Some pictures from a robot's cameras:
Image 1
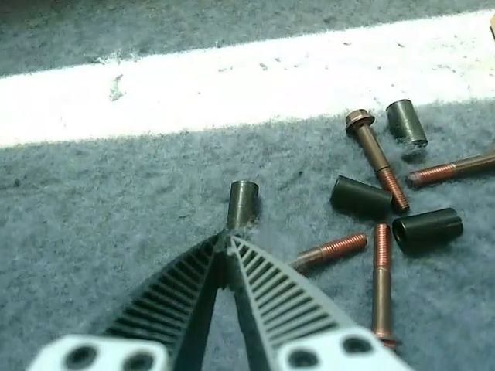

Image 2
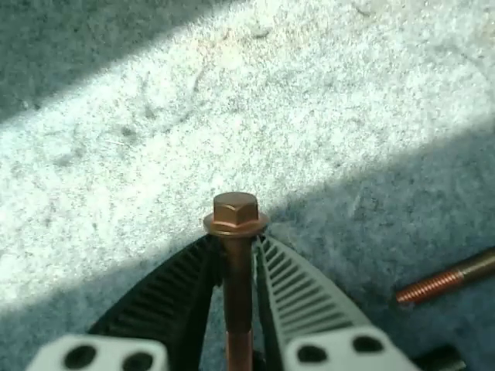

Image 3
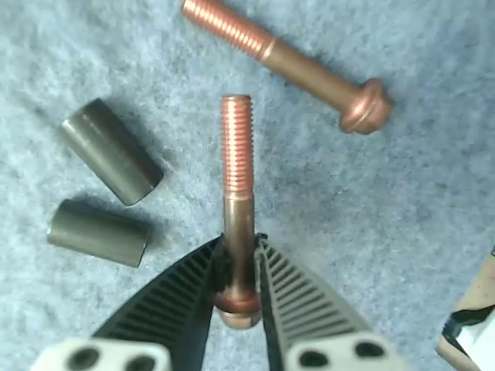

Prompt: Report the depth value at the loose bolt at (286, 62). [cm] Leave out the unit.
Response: 11.0

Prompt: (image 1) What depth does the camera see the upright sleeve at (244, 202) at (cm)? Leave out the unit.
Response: 21.5

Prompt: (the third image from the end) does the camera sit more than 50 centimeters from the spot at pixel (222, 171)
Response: nope

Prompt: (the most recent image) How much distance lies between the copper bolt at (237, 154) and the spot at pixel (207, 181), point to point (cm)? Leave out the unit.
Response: 3.6

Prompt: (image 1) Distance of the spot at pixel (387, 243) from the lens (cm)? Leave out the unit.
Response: 20.9

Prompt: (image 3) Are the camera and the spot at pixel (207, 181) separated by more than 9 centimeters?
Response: yep

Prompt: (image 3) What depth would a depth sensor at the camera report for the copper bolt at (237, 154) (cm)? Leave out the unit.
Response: 10.3

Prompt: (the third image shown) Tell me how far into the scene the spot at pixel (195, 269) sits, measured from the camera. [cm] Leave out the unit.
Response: 10.8

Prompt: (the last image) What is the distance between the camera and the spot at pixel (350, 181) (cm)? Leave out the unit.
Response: 14.2

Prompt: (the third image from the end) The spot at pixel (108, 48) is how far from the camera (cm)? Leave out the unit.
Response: 29.9

